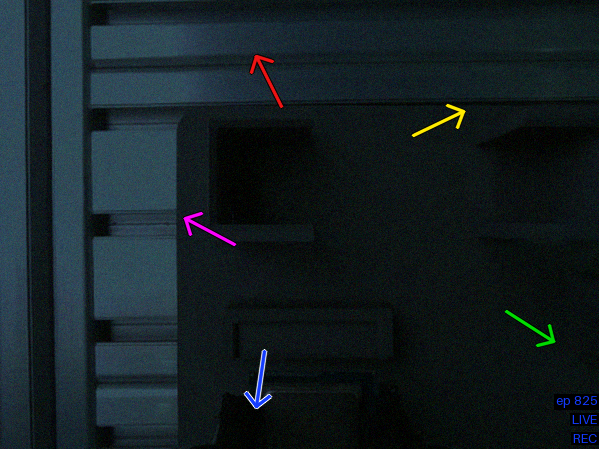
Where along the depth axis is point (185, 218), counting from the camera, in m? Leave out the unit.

0.187

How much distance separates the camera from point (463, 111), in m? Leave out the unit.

0.189

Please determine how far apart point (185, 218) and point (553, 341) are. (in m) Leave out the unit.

0.141

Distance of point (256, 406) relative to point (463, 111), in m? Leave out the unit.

0.125

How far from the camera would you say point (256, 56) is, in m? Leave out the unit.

0.193

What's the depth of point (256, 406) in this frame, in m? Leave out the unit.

0.148

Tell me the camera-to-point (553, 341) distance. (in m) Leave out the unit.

0.190

